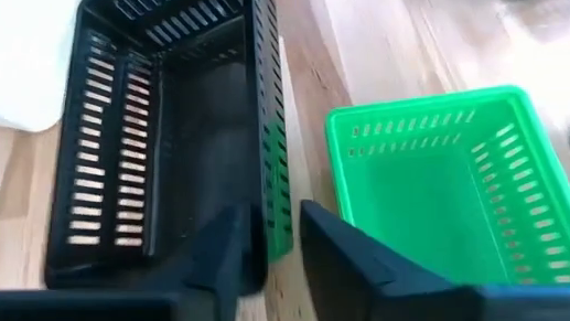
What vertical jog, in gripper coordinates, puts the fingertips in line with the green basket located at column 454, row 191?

The up/down offset of the green basket located at column 454, row 191 from the tool axis, in the gripper frame, is 5 centimeters down.

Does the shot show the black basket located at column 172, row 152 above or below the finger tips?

The black basket located at column 172, row 152 appears above the finger tips in the shot.

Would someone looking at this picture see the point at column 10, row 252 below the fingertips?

Yes.

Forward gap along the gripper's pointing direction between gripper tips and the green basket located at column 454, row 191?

Looks like 13 centimeters.

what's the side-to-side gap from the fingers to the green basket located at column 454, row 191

Around 14 centimeters to the right.

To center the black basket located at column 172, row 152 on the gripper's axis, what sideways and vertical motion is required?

The sideways and vertical offset from the gripper's axis to the black basket located at column 172, row 152 is 5 centimeters to the left and 2 centimeters down.

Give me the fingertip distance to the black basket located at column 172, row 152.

Around 13 centimeters to the black basket located at column 172, row 152.

